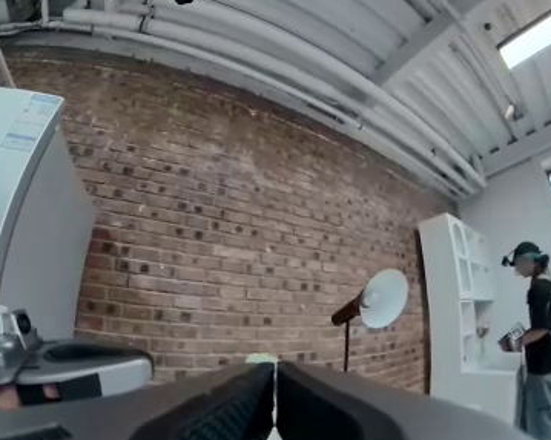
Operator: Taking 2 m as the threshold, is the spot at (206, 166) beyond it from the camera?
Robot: No
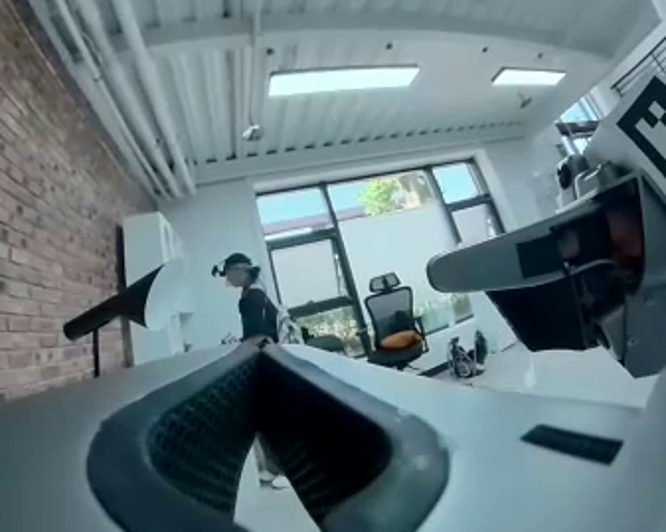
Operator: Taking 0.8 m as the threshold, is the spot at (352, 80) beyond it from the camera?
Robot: Yes
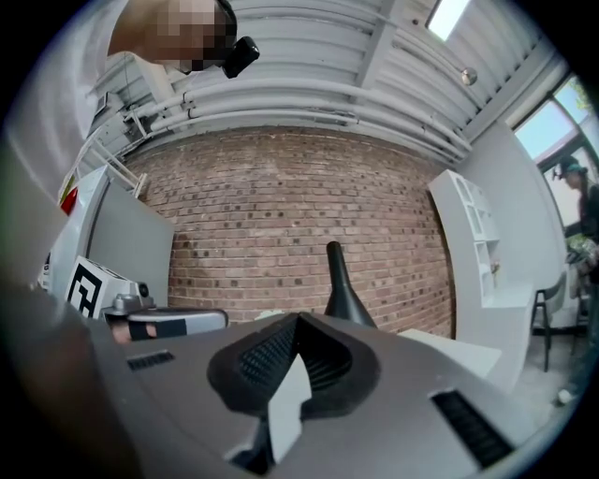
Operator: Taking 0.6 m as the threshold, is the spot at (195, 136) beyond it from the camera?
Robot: Yes
